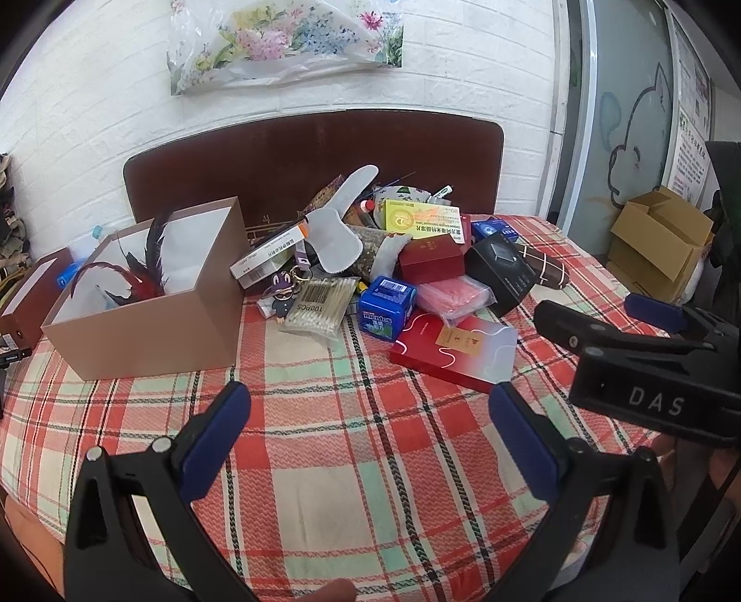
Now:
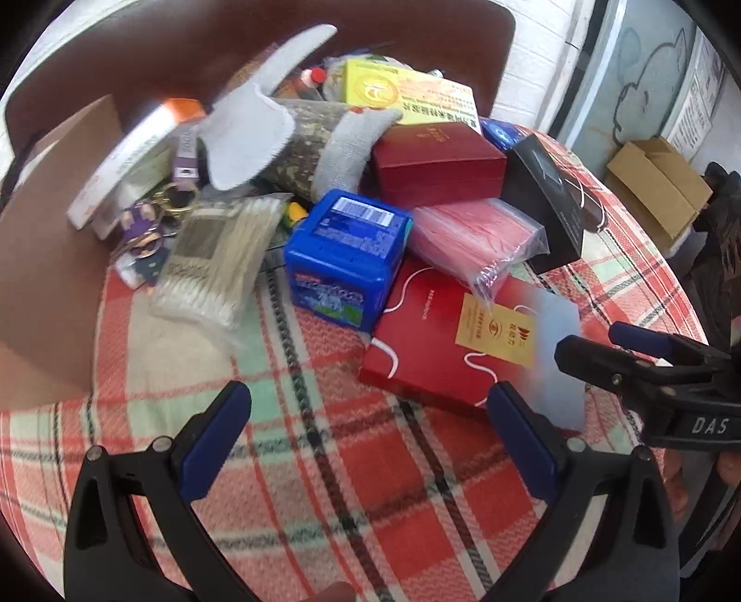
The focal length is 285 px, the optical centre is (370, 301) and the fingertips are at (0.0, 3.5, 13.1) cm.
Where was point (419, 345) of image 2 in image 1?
[418, 344]
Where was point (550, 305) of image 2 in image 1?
[497, 330]
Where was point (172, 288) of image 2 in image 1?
[301, 315]
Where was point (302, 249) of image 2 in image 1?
[366, 300]
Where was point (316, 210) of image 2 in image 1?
[371, 285]
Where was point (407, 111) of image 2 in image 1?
[418, 231]
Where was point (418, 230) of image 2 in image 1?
[419, 294]
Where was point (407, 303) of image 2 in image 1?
[414, 327]
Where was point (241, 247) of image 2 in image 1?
[338, 300]
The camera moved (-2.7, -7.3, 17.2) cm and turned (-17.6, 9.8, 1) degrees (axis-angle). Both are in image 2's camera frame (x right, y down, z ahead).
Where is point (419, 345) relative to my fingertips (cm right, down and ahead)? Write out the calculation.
Same point in image 1: (418, 344)
Lens distortion: small
With the camera's turn undone = (418, 344) rotated by (17.6, -9.8, -1) degrees = (368, 255)
Disparity in y = 255 - 345 = -90 px
Pixels from centre = 255 - 301 = -46 px
Depth = (focal length · move down - pixels from centre · move ahead) / disparity = (285 · (-7.3) - (-46) · 17.2) / (-90) = (-2080.5 - (-791.2)) / (-90) = -1289.3 / (-90) = 14.3 cm
Right of the camera = (x - centre x) · depth / focal length = (419 - 370) · 14.3 / 285 = 2.5 cm
Down from the camera = (y - centre y) · depth / focal length = (345 - 301) · 14.3 / 285 = 2.2 cm
Offset = (right, down, depth) - fingertips = (2.5, 2.2, 14.3) - (0.0, 3.5, 13.1) = (2.5, -1.3, 1.2) cm
Is that point where the fingertips would close? no
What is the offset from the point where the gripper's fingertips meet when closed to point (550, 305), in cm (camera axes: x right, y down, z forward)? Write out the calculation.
Same point in image 1: (497, 330)
Lens distortion: too large to triangulate
Estimated depth ≈ 16.8 cm
Right of the camera ≈ 12.4 cm
Down from the camera ≈ 0.2 cm
Offset = (right, down, depth) - fingertips = (12.4, 0.2, 16.8) - (0.0, 3.5, 13.1) = (12.4, -3.3, 3.7) cm
Is that point where the fingertips would close? no
